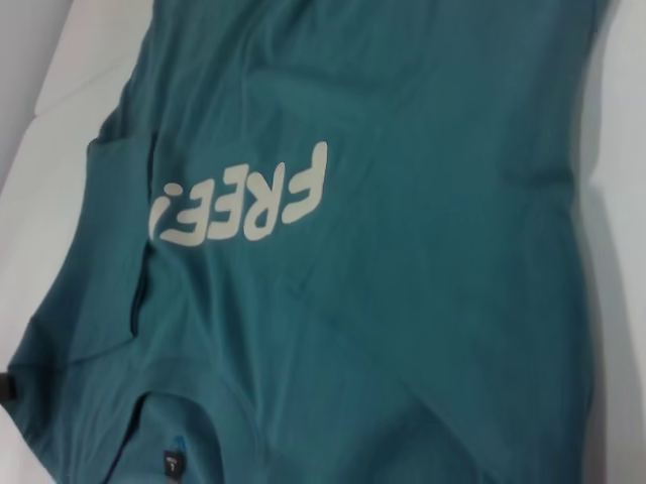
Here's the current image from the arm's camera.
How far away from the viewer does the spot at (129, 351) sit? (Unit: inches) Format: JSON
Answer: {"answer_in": 17.0}
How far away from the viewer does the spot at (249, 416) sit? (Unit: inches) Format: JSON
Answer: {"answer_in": 12.4}
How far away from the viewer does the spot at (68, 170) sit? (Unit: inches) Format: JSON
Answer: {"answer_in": 27.1}
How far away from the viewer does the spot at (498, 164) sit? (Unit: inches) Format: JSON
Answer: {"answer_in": 10.3}
